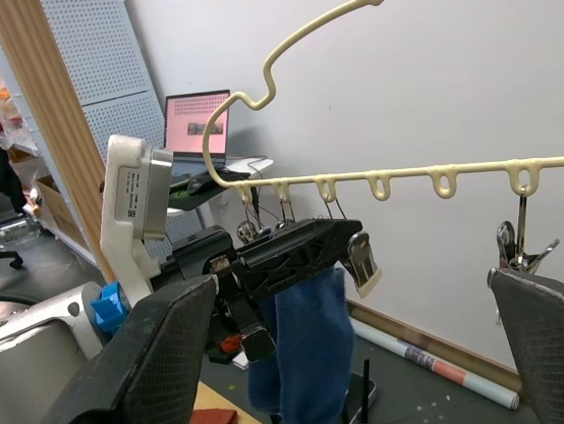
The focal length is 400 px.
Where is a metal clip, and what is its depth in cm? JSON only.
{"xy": [358, 261], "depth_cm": 21.2}
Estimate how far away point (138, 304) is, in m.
0.080
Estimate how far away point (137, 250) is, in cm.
17.2
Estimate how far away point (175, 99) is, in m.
1.347
